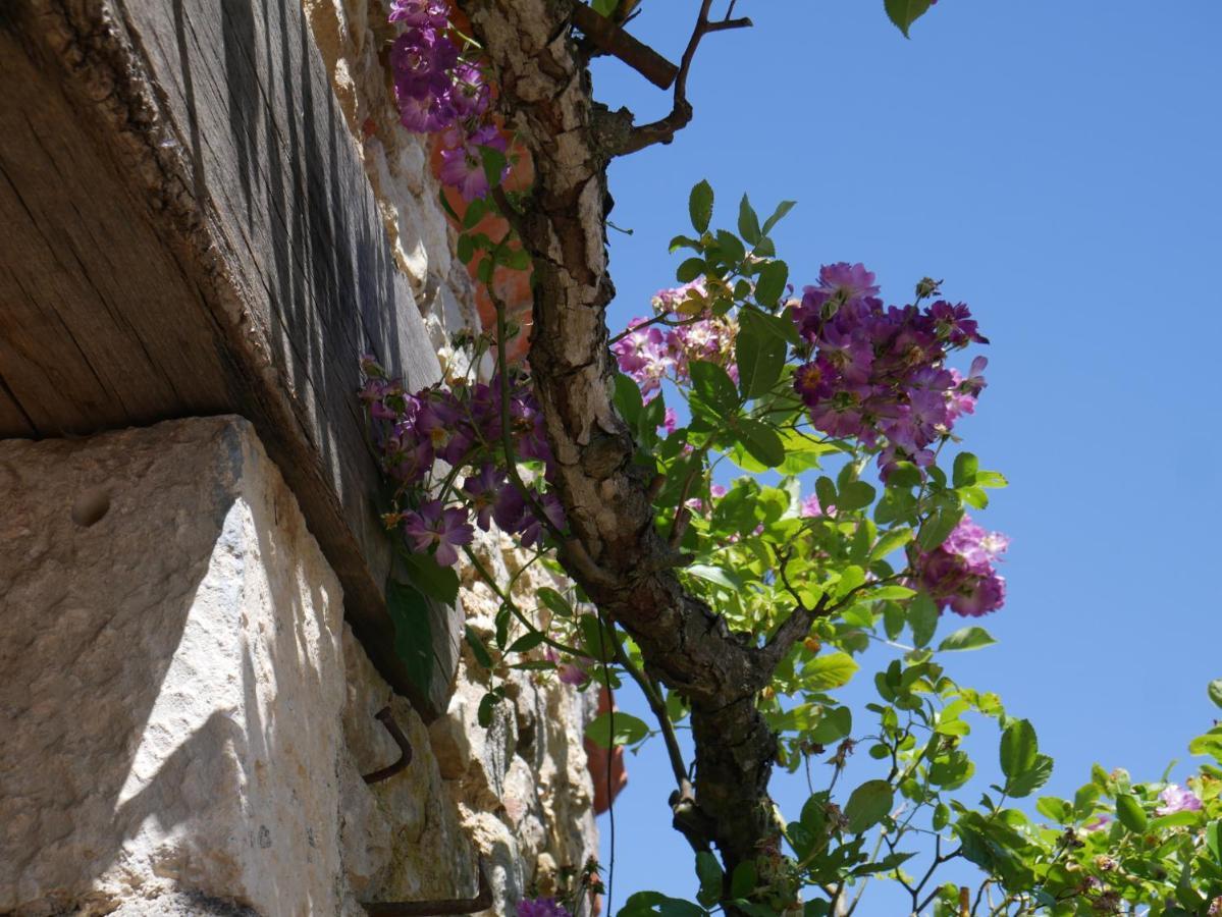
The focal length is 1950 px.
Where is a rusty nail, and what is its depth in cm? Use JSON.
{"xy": [399, 742], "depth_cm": 116.7}
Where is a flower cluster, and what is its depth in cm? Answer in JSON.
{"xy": [461, 448], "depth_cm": 125.9}
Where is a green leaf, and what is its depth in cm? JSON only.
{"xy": [411, 632], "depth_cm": 120.5}
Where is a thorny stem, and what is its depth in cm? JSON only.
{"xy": [660, 717], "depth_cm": 146.7}
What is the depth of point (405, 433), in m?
1.208
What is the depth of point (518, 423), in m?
1.254
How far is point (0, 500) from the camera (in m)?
1.020
